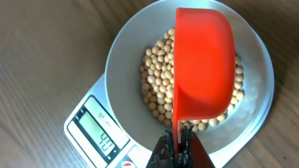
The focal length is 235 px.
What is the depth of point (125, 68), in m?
0.20
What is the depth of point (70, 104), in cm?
29.0
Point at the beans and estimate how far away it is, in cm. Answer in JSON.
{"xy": [160, 95], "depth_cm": 20.7}
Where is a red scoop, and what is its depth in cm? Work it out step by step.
Position in the image: (204, 63)
Opposite edges: (174, 78), (235, 79)
Apparent size = sqrt((235 - 174)**2 + (79 - 78)**2) = 61 px
True size ~ 2.6 cm
Distance = focal length * true size / apparent size = 235 * 2.6 / 61 = 10.0 cm
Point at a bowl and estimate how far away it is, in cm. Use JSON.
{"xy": [124, 60], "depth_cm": 19.8}
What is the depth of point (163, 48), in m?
0.21
